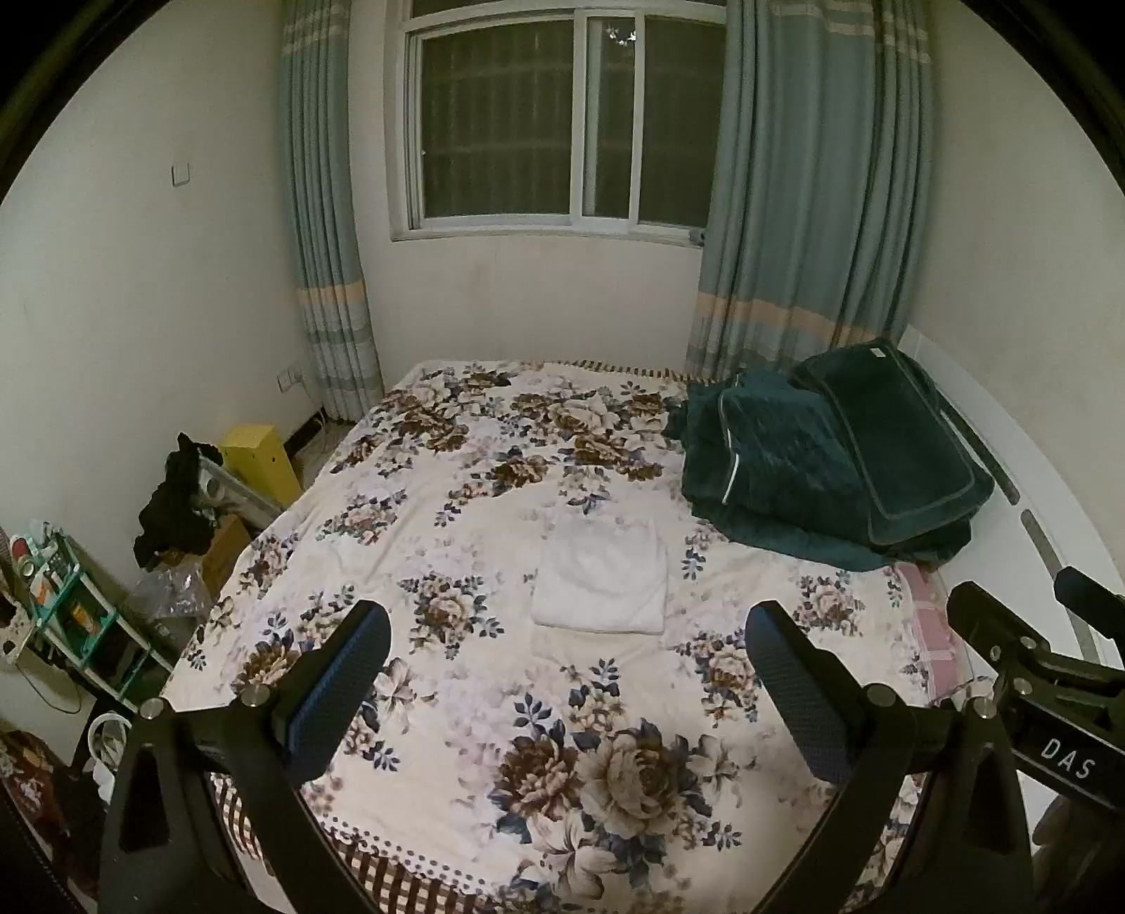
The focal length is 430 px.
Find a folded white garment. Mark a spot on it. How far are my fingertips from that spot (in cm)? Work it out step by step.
Where the fingertips would meet: at (565, 583), depth ~ 13.1 cm
Folded white garment: at (600, 578), depth ~ 82.9 cm
Forward = object depth - fingertip depth = 82.9 - 13.1 = 69.8 cm
Right of the fingertips ~ 6.6 cm
Down from the fingertips ~ 17.7 cm
Straight-line distance = sqrt(forward**2 + right**2 + down**2) = sqrt(69.8**2 + 6.6**2 + 17.7**2) = 72.3 cm
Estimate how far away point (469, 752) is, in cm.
57.8
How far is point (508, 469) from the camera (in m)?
1.13
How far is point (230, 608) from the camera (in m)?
0.74
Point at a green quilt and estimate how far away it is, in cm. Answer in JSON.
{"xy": [809, 479], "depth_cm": 92.1}
